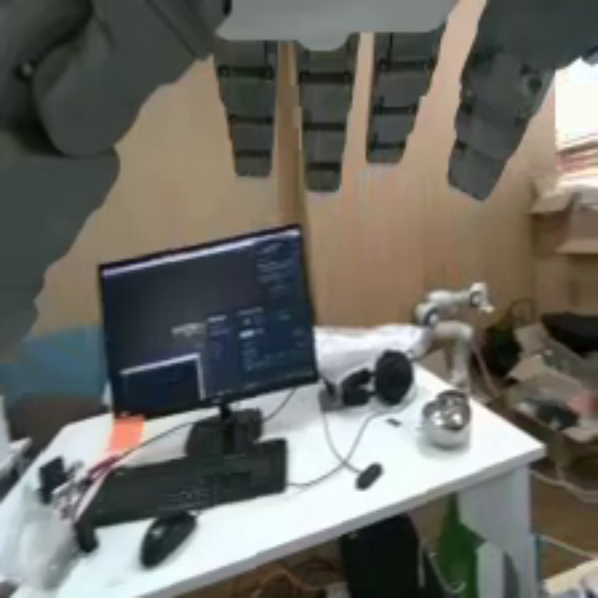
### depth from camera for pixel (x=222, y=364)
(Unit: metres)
0.961 metres

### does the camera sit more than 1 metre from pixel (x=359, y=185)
Yes

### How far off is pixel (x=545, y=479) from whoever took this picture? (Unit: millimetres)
1897 millimetres

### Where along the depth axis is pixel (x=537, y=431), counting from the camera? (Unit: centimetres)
194.9 centimetres

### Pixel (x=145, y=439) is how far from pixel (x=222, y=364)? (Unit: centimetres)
31.1 centimetres

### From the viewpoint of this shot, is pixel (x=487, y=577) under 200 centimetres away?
Yes

